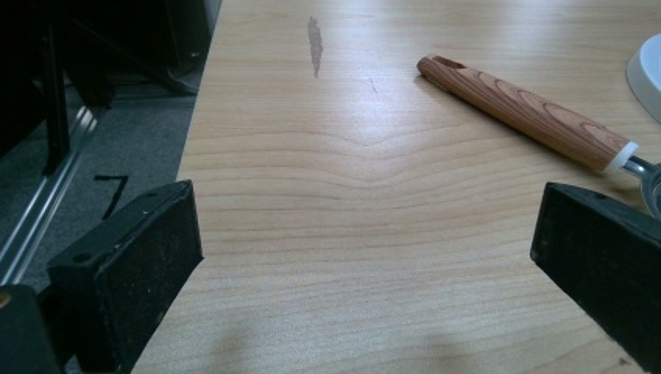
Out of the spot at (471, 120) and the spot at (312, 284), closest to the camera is the spot at (312, 284).
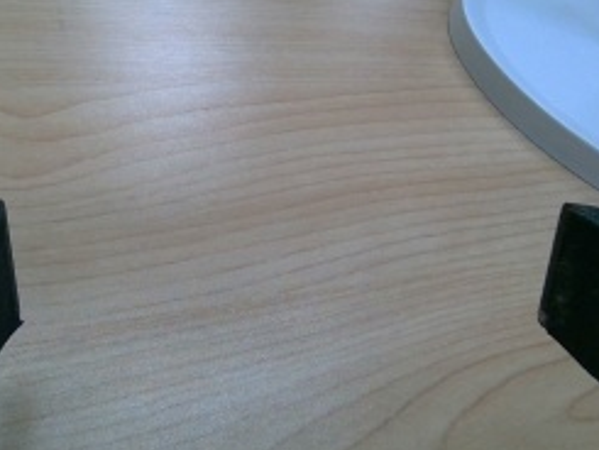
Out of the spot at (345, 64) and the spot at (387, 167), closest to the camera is the spot at (387, 167).
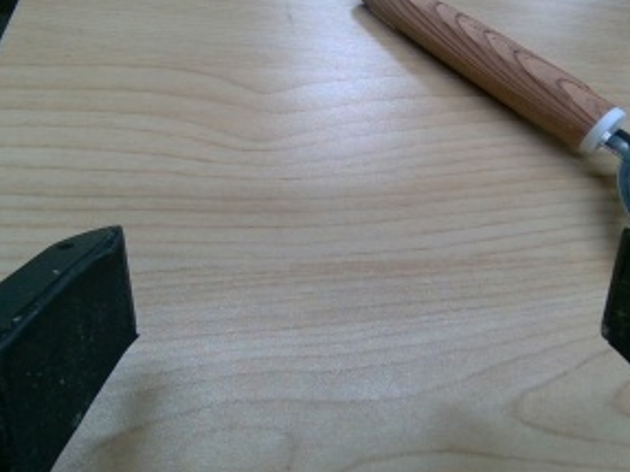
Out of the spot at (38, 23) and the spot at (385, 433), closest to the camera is the spot at (385, 433).
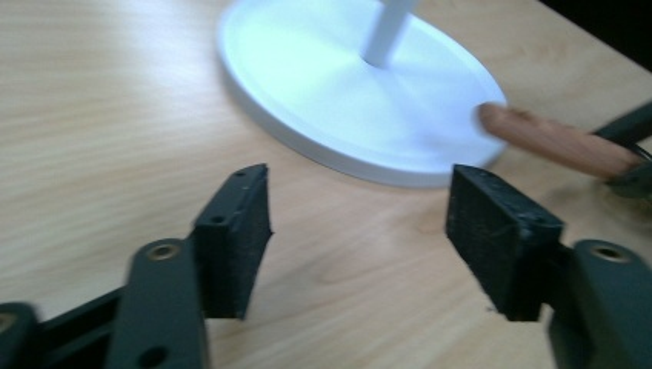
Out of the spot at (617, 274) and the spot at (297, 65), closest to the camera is the spot at (617, 274).
